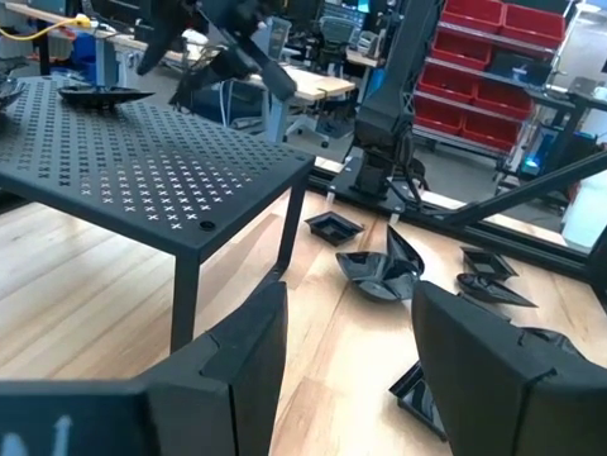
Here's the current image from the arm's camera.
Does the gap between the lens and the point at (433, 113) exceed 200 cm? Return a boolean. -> true
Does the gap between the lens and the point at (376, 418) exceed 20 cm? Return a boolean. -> true
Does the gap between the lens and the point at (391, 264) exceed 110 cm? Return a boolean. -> false
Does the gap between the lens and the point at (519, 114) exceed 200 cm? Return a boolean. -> true
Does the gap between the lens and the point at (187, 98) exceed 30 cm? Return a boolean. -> true
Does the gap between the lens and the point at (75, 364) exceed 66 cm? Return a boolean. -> false
